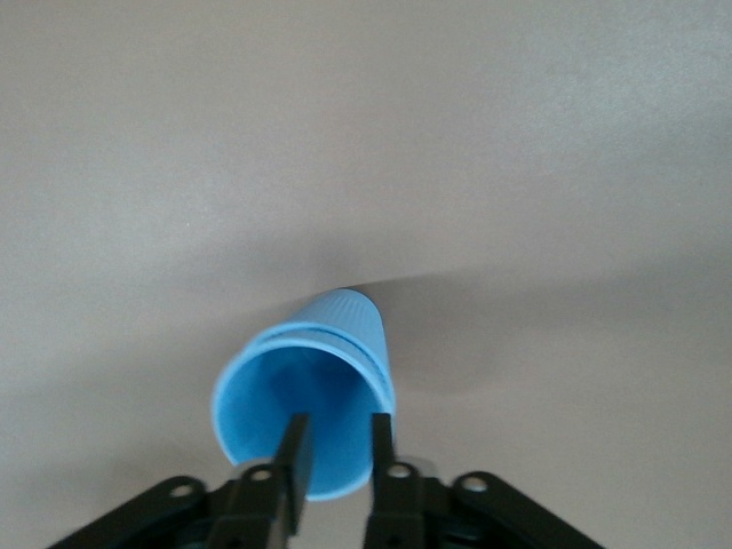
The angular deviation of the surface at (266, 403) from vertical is 6°.
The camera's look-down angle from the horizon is 74°.
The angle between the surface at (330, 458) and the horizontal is 84°.
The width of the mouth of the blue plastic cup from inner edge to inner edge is 6.1cm.
